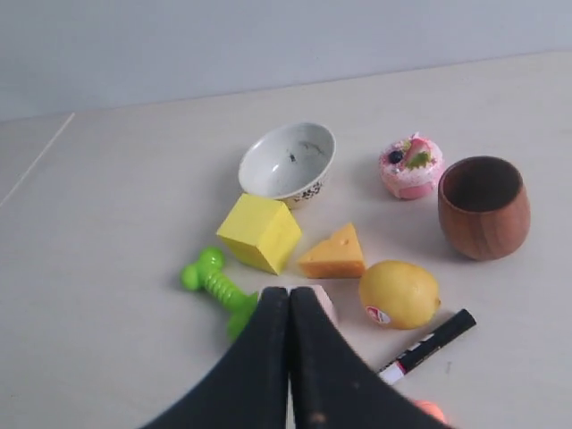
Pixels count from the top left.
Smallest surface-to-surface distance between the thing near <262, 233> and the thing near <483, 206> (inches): 6.3
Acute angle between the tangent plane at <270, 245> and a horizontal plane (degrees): 89
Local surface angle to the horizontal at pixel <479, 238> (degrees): 85
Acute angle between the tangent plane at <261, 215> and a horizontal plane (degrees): 0
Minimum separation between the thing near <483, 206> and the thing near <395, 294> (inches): 1.5
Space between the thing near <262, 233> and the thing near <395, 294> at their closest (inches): 4.4
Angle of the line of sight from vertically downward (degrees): 44
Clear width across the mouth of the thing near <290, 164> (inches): 4.7
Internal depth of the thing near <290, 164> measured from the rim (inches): 1.7
